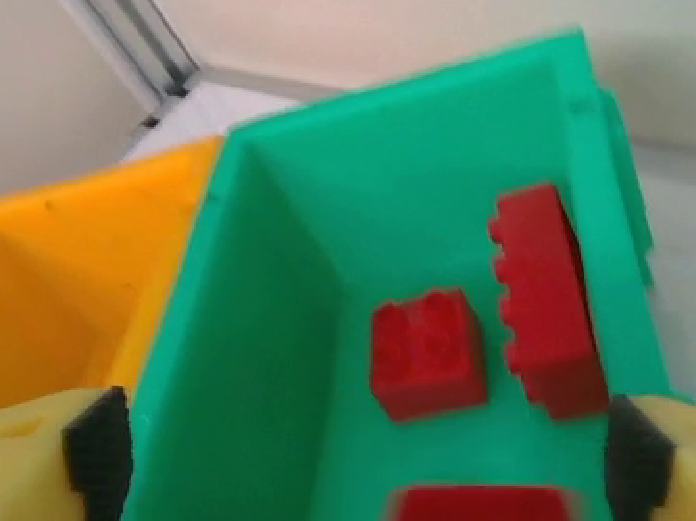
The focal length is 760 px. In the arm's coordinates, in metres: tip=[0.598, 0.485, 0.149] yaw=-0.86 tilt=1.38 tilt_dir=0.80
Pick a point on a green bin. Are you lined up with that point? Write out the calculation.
Green bin: pixel (268, 333)
Spot straight below the gripper: below the picture
Offset right in the picture ≈ -0.067 m
Offset up in the picture ≈ 0.093 m
Picture right, in the arm's axes = (cos(yaw), sin(yaw)) = (cos(-0.86), sin(-0.86)) = (0.652, -0.758)
Picture up, in the arm's axes = (-sin(yaw), cos(yaw)) = (0.758, 0.652)
Move = offset right * picture right + offset up * picture up = -0.067 * (0.652, -0.758) + 0.093 * (0.758, 0.652) = (0.027, 0.111) m
New position = tip + move = (0.598, 0.485) + (0.027, 0.111) = (0.625, 0.596) m
Length of the move = sqrt(0.027^2 + 0.111^2) = 0.114 m
Lined up (within 0.02 m)? 0.114 >= 0.02, so no
